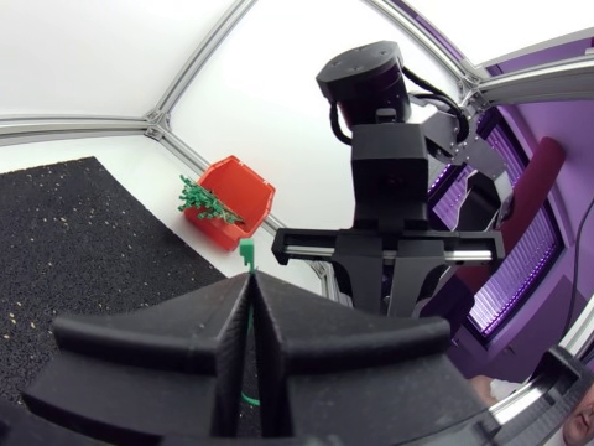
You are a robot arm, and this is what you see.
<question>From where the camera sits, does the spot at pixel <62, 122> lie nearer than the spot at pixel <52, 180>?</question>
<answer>no</answer>
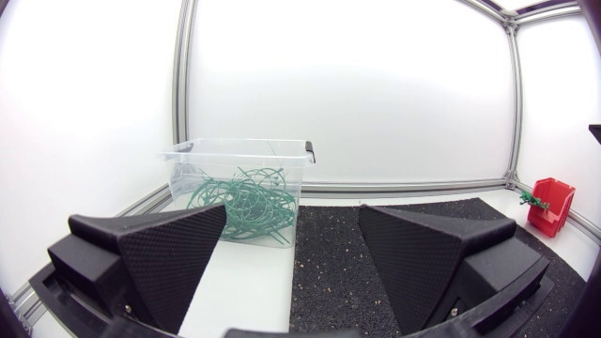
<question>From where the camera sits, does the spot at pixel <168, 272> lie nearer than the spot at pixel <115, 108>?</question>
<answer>yes</answer>
